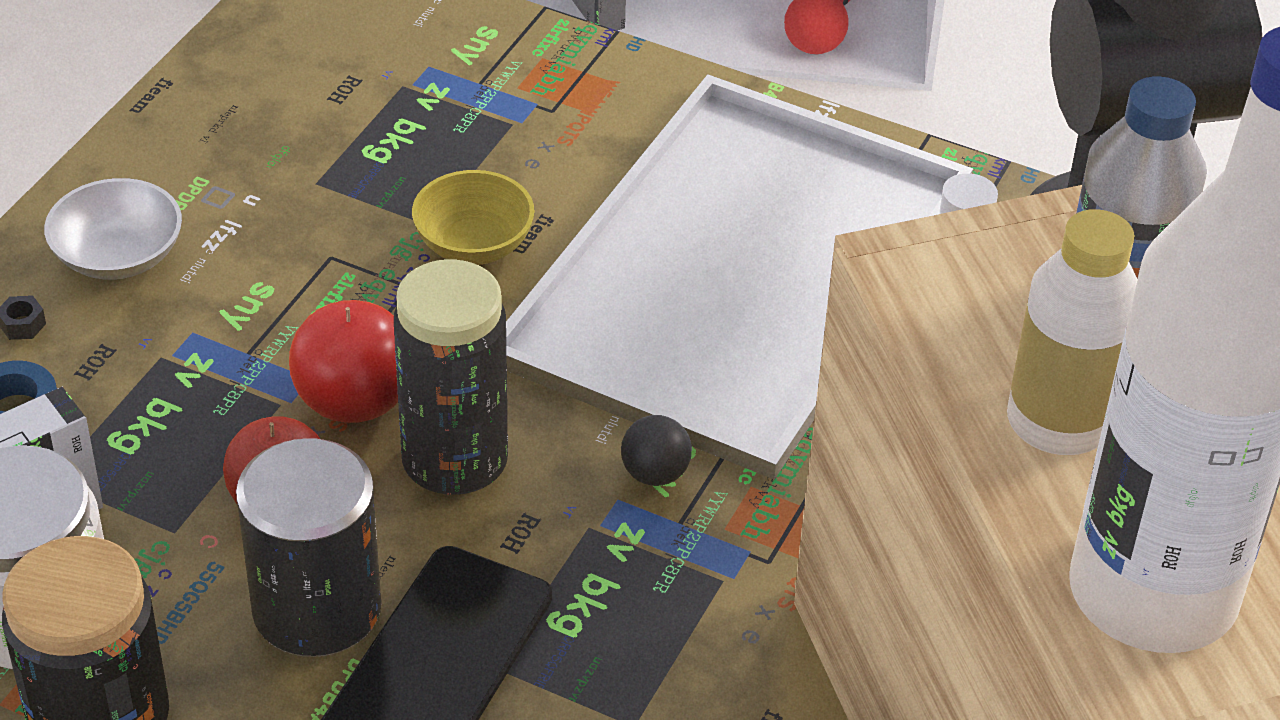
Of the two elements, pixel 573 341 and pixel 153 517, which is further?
pixel 573 341

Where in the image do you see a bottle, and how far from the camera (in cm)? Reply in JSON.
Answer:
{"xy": [1073, 336], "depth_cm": 111.3}

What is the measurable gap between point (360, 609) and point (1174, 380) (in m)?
0.581

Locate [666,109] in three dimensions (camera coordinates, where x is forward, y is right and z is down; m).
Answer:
(1.770, 0.019, -0.176)

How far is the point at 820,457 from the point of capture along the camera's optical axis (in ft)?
4.448

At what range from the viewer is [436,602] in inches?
56.91

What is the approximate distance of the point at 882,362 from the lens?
122.6cm

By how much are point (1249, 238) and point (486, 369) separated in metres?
0.595

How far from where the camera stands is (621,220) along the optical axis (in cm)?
168.4

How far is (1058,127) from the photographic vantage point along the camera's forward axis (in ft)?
10.091

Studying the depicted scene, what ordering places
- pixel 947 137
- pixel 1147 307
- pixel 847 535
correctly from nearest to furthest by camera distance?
1. pixel 1147 307
2. pixel 847 535
3. pixel 947 137

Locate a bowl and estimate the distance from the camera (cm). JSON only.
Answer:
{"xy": [113, 227], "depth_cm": 166.4}

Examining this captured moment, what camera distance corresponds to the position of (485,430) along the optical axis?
147.6cm

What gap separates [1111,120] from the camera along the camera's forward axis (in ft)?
4.975

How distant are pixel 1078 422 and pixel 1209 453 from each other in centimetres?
15.7

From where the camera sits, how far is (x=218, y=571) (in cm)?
146.7

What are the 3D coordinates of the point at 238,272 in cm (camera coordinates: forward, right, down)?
(164.3, -26.2, -5.7)

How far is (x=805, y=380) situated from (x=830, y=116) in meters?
0.263

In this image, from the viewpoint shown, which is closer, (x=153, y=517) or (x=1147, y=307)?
(x=1147, y=307)
